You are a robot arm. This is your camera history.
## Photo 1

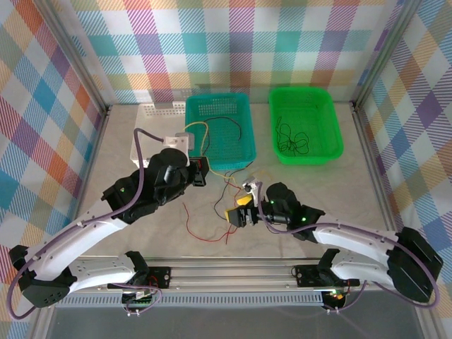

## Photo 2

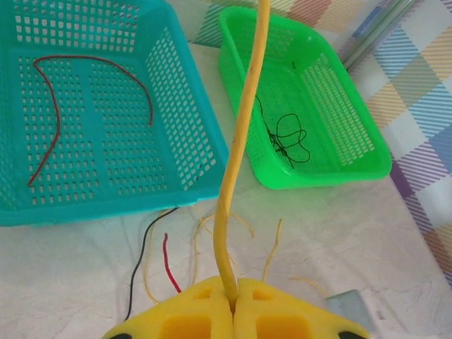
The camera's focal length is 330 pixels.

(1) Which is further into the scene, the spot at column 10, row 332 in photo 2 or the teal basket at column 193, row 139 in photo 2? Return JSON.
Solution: {"value": "teal basket at column 193, row 139 in photo 2"}
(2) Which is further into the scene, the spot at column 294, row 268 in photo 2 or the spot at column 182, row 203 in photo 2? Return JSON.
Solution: {"value": "spot at column 294, row 268 in photo 2"}
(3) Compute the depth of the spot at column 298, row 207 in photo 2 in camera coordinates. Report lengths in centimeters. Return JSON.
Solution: {"value_cm": 55.4}
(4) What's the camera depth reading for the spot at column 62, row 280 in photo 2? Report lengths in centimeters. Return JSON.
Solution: {"value_cm": 35.7}
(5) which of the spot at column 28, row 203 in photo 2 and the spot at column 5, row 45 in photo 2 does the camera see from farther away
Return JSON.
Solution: {"value": "spot at column 5, row 45 in photo 2"}
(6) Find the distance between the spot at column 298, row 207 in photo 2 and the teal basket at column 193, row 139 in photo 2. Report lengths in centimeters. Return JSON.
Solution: {"value_cm": 22.4}
